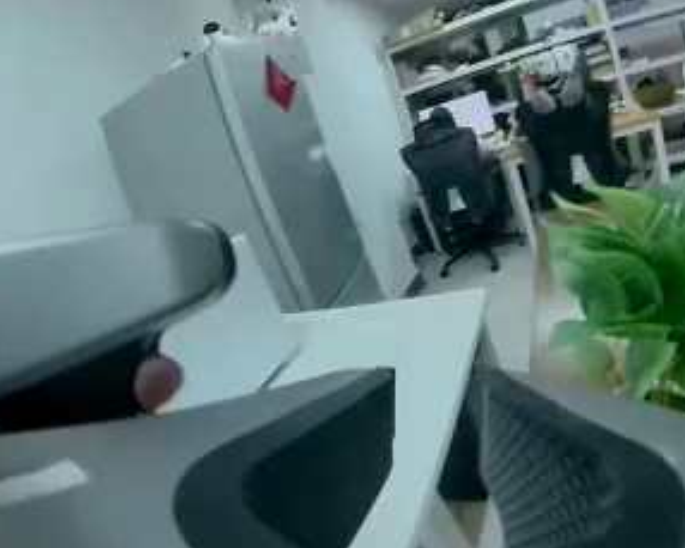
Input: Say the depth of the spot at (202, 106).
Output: 90.9cm
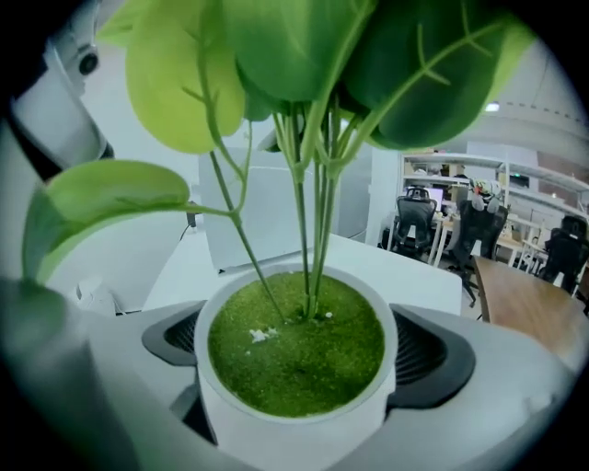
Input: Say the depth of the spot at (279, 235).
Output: 31.0cm
